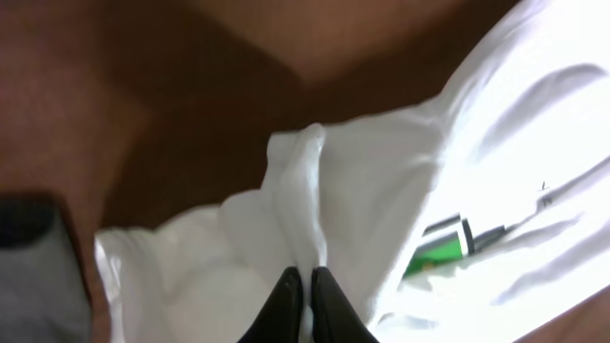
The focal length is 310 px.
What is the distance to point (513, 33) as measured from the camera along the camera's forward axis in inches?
8.57

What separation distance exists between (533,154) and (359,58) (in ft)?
0.543

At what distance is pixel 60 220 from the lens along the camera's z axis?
174 millimetres

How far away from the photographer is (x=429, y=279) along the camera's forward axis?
0.789 feet

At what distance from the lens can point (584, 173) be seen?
269 mm

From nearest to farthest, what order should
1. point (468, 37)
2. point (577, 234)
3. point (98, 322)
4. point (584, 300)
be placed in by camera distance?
point (98, 322), point (468, 37), point (577, 234), point (584, 300)

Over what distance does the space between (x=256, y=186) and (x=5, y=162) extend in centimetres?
13.6

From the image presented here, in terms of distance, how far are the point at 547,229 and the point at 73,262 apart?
14.01 inches

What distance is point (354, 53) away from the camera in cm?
20.0

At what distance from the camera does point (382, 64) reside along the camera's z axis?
0.674ft

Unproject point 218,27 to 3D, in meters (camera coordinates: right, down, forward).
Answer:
(-0.050, -0.083, 0.178)

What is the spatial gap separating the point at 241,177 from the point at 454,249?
177mm

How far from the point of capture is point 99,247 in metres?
0.179

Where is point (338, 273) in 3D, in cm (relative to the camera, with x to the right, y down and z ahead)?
(2.4, 7.2, 21.8)

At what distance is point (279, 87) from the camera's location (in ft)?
0.633

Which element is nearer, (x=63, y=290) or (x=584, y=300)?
(x=63, y=290)

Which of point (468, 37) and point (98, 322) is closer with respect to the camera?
point (98, 322)

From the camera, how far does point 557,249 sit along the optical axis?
10.66 inches

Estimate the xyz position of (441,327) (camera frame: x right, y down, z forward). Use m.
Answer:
(0.112, 0.128, 0.252)

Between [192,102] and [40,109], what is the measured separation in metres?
0.078

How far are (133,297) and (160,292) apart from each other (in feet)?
0.051

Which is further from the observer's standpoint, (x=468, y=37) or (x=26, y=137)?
(x=468, y=37)

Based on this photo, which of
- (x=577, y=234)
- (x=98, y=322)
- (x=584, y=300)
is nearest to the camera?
(x=98, y=322)
